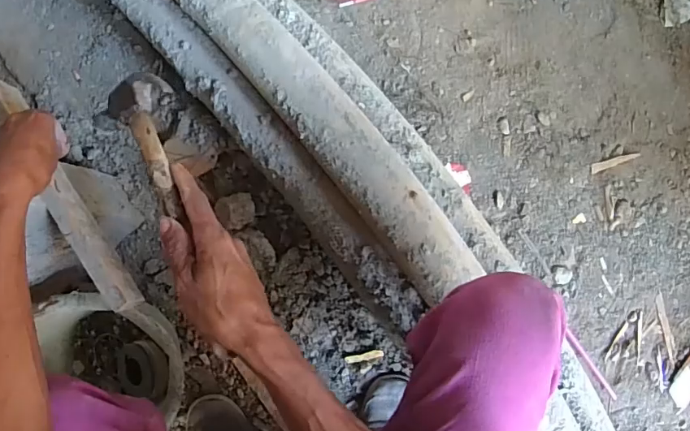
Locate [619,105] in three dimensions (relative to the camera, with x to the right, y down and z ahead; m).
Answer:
(0.507, -0.176, 0.779)

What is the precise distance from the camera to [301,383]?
34.9 cm

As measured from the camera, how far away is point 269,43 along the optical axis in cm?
57.6

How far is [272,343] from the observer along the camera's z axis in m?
0.355

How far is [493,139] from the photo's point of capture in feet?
2.568

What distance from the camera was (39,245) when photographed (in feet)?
1.651

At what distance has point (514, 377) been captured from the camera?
0.345 metres

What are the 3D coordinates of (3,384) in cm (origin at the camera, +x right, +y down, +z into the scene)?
(-22.0, 12.1, 26.5)

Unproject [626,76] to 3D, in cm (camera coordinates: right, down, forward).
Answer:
(53.1, -22.6, 77.7)

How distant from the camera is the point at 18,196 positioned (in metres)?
0.322

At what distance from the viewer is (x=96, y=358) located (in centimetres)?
68.7

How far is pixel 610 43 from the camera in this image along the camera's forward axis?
2.547ft

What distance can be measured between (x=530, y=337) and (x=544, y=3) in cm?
67.0

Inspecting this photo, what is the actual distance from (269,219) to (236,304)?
0.387m
